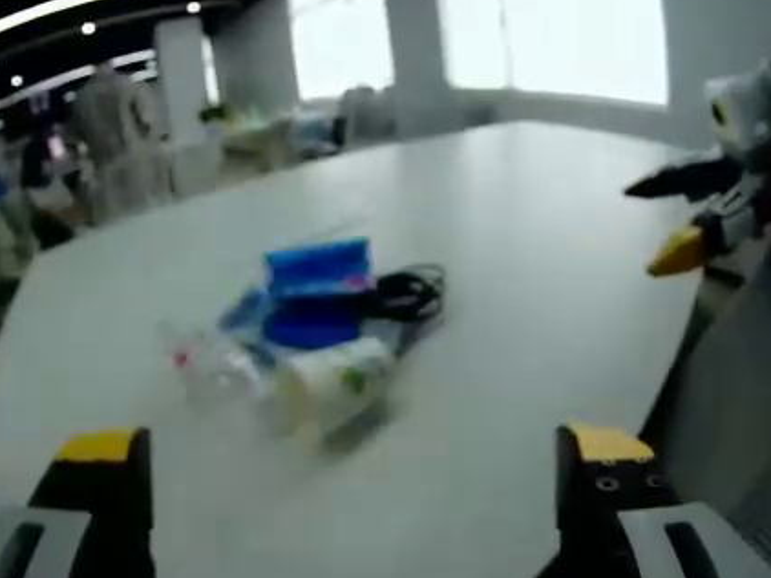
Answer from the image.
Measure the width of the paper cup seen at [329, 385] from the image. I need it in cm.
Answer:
~5.7 cm
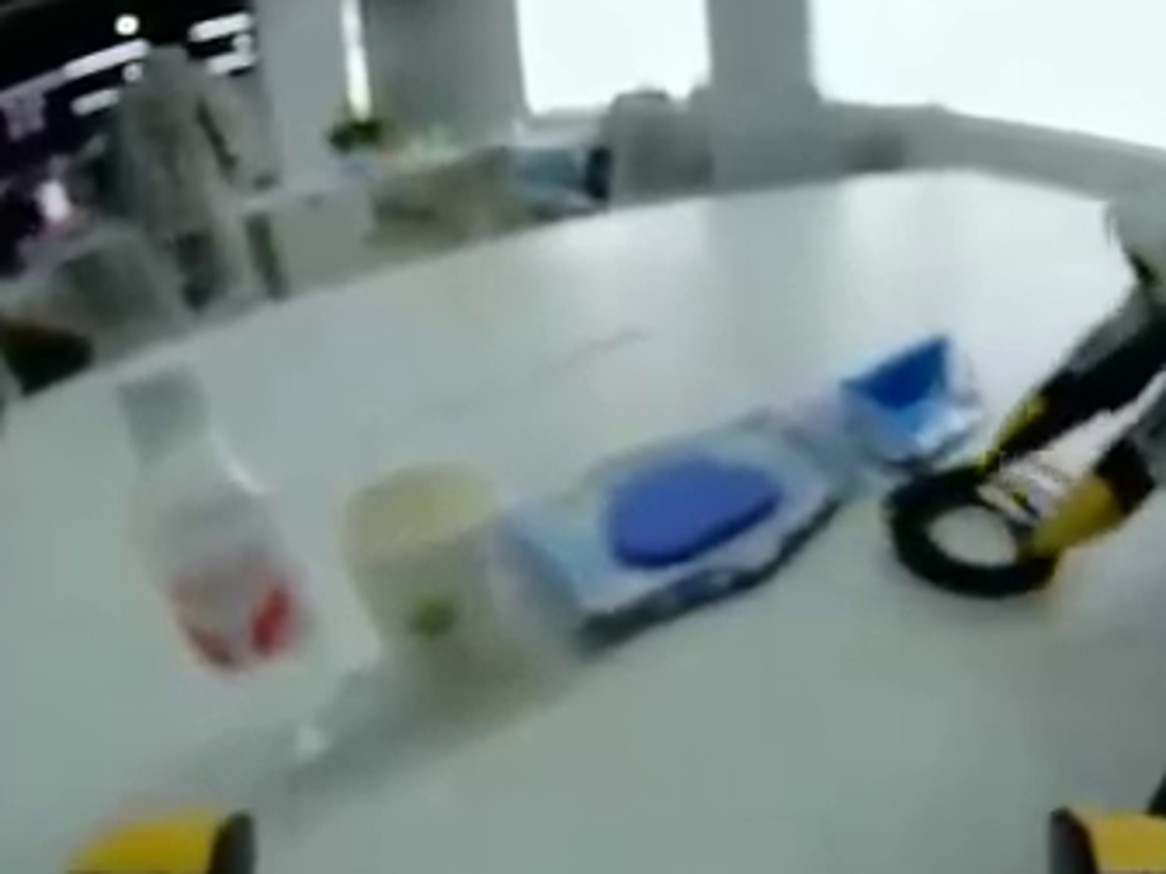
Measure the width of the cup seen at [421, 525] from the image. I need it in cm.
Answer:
~6.1 cm
